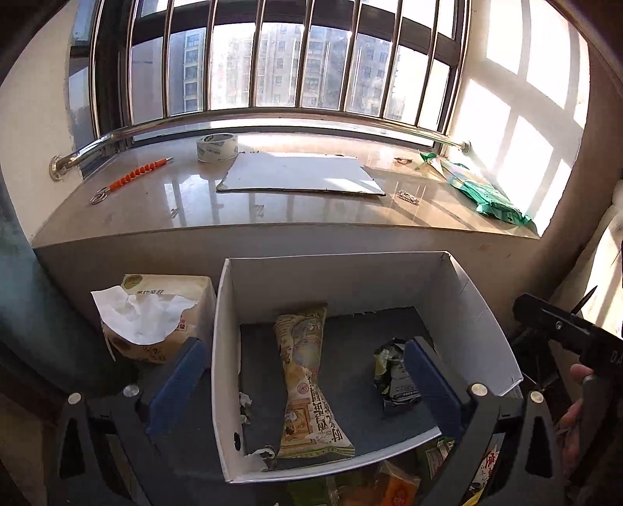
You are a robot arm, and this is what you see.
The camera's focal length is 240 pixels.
depth to the crumpled dark snack bag at (391, 374)	0.245 m.
the long beige snack pack at (308, 389) distance from lens	0.210 m.
depth to the white cardboard box at (471, 311)	0.245 m.
farther-by the tape roll at (215, 146) vs pixel (456, 232)	0.088 m.
the green package at (486, 191) depth value	0.453 m.
